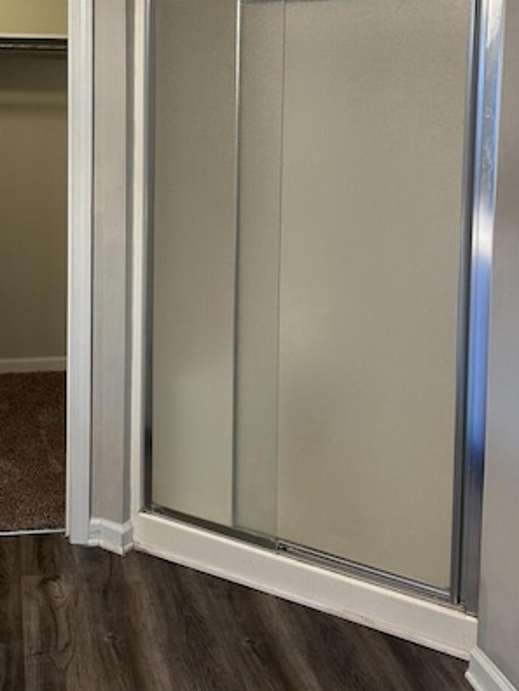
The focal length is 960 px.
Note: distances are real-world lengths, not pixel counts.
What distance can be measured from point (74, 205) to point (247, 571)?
1.22 m

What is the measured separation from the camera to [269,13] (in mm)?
2653

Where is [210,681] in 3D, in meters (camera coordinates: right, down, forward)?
(-0.13, 0.82, 2.52)

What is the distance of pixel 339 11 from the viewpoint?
253 centimetres

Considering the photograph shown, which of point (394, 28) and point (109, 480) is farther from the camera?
point (109, 480)

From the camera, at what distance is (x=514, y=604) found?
2398 mm

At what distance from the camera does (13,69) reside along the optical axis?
4425mm

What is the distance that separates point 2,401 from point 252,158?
216 cm

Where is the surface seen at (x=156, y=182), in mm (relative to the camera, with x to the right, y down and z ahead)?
(-324, -511, 2959)

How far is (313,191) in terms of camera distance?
8.84 ft

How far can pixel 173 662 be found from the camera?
8.49 feet

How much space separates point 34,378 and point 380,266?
8.59 ft

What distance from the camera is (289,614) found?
2.85m

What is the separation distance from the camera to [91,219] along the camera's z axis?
2.95m

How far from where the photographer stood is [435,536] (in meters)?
2.68

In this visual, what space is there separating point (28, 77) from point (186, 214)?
1969mm

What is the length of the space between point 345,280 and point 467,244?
1.24 ft

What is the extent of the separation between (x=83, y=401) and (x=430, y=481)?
1.10 meters

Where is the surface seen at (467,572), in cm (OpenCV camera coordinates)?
(53, 57, 264)

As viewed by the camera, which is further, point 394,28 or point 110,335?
point 110,335
